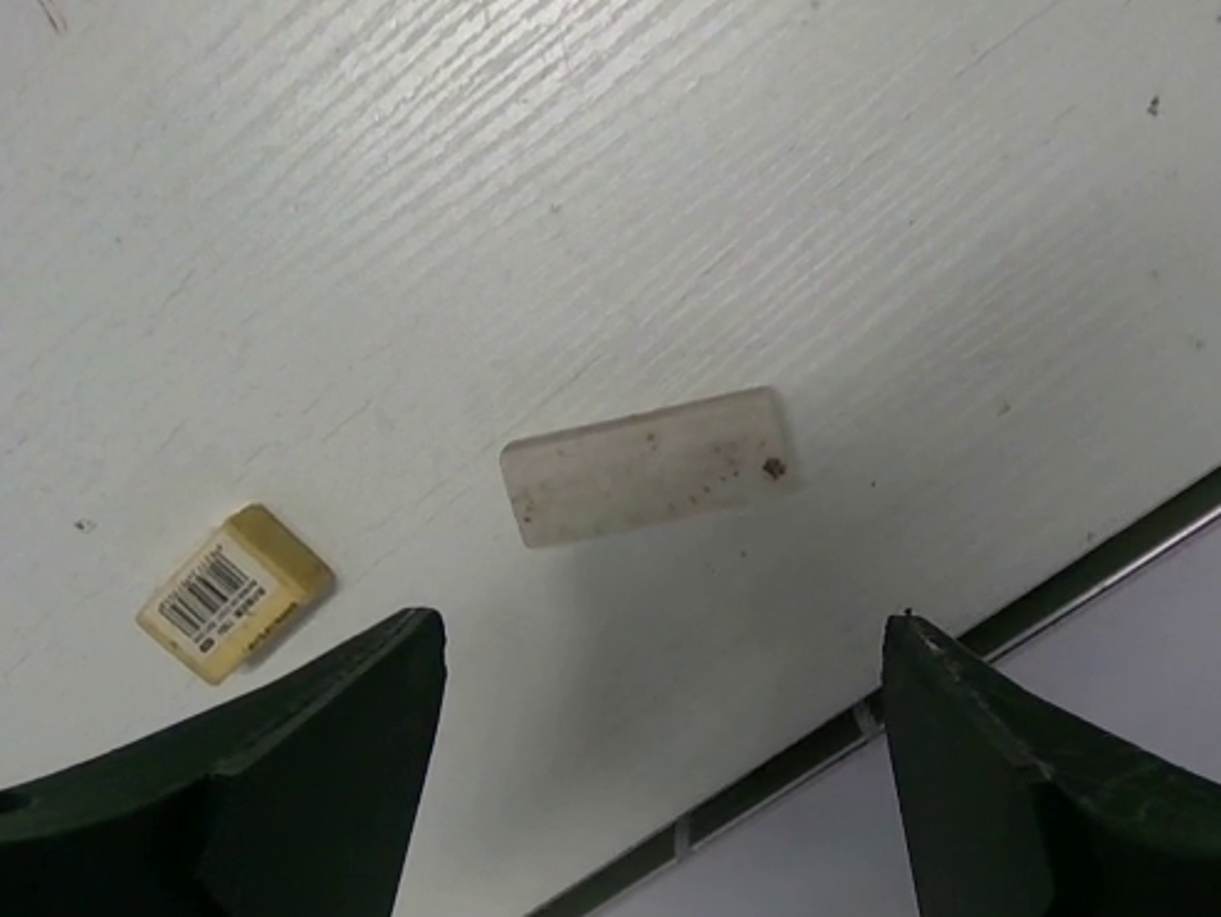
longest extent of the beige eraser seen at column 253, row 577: 3.4 centimetres.
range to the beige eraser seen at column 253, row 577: 19.3 centimetres.
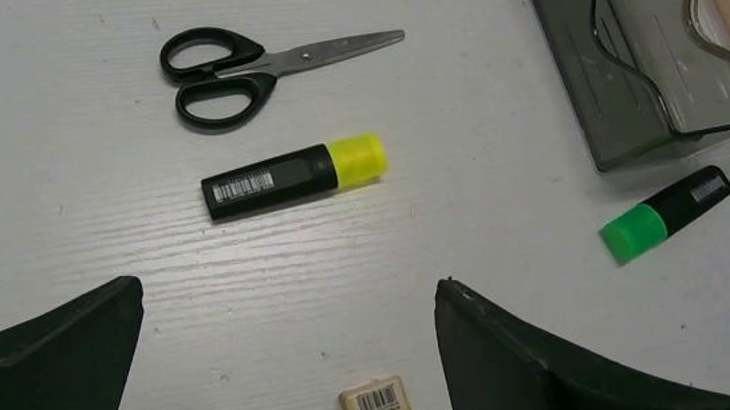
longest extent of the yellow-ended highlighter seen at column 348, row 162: 10.4 centimetres.
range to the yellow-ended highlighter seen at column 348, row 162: 29.5 centimetres.
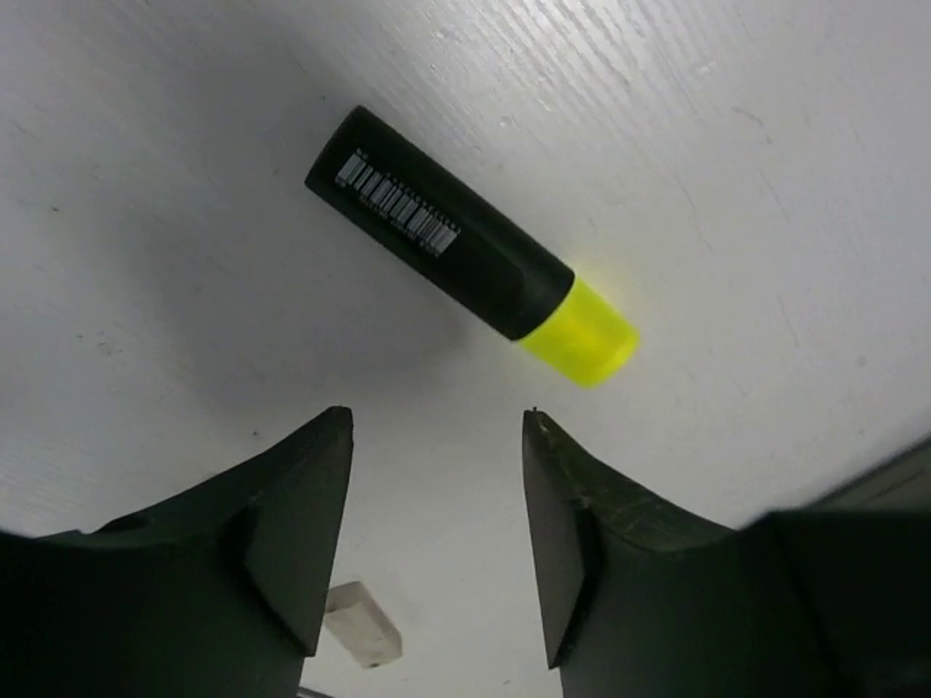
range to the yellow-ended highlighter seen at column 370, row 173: 13.6 centimetres.
